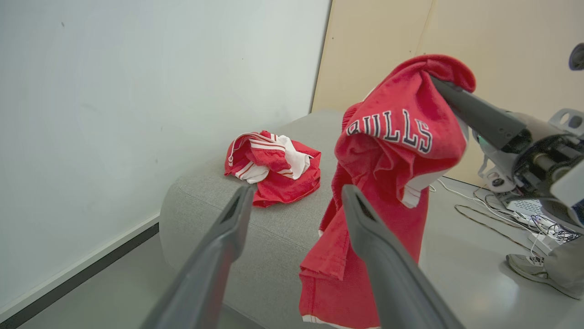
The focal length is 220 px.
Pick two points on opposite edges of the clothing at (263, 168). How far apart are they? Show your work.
True size: about 20.1 cm
Edges: (225, 168), (319, 170)
Size in the image = sqrt((319 - 225)^2 + (170 - 168)^2) = 94 px
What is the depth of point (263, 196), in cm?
42.3
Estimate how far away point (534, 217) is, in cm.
111.0
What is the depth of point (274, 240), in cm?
38.9
